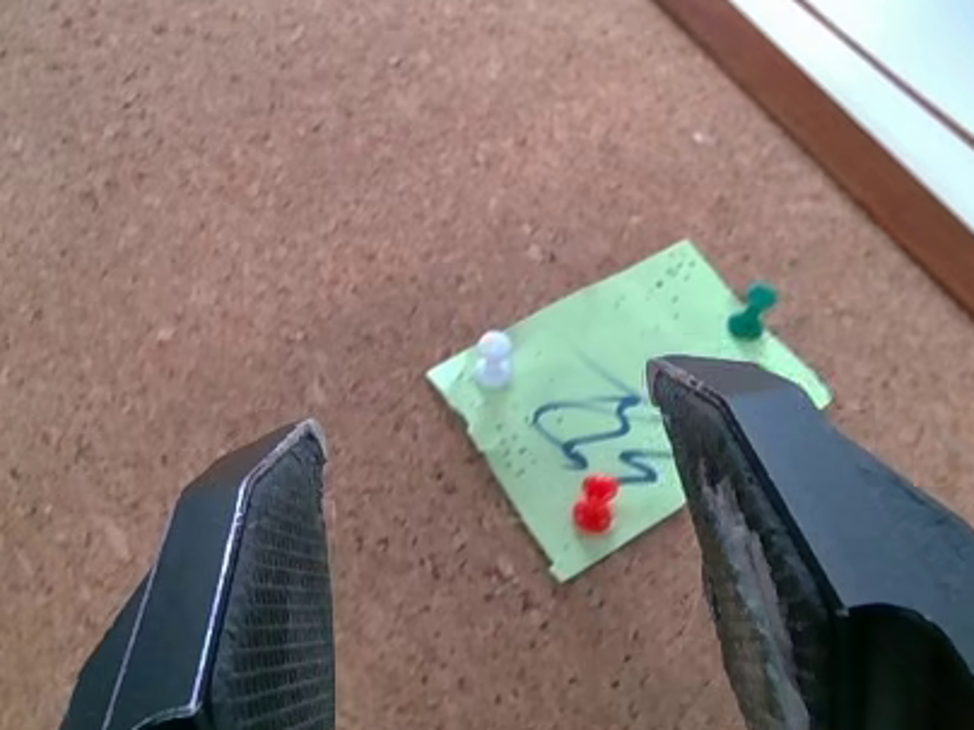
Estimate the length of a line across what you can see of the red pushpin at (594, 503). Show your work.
Physical size ≈ 1.2 cm
Opposite edges: (590, 536), (599, 476)
Apparent size = √((599 − 590)² + (536 − 476)²) = 61 px
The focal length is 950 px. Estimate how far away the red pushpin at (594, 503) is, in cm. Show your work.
Depth = focal length × physical size ÷ apparent size = 950 × 1.2 ÷ 61 = 18.7 cm
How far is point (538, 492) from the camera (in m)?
0.192
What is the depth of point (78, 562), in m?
0.180
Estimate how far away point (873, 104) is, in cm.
26.3
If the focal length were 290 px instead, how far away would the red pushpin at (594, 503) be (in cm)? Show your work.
Depth = focal length × physical size ÷ apparent size = 290 × 1.2 ÷ 61 = 5.7 cm
